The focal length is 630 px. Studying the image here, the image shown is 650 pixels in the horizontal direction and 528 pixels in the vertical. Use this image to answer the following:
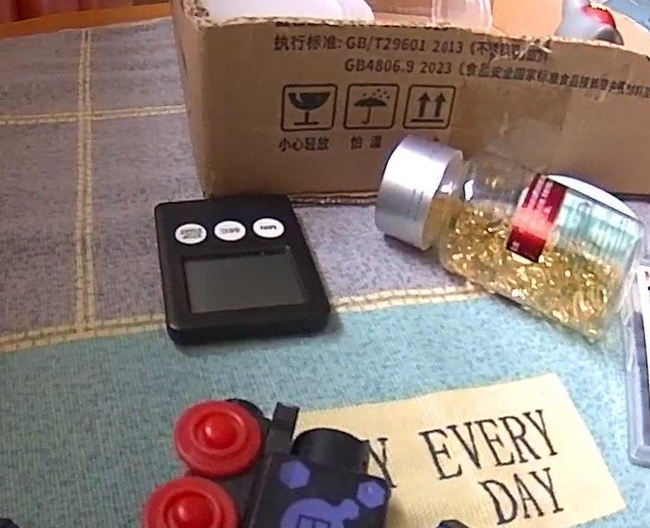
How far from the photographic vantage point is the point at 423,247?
241 mm

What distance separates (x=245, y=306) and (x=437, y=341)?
65 millimetres

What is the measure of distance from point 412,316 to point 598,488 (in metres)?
0.085

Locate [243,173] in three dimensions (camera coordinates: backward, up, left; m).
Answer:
(-0.241, 0.035, 0.030)

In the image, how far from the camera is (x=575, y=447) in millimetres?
183

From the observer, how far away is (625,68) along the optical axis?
0.823 ft

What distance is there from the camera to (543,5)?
40.9 cm

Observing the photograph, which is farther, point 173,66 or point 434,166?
point 173,66

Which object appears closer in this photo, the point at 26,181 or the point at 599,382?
the point at 599,382

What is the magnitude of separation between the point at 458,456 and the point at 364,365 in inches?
1.65

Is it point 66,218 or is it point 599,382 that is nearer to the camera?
point 599,382

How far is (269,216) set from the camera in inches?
9.27

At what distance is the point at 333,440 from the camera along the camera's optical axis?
143mm

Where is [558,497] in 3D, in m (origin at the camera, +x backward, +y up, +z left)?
(-0.168, -0.065, -0.071)

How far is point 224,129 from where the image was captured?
22.6cm

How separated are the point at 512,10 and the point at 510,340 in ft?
1.101

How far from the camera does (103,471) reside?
155 millimetres
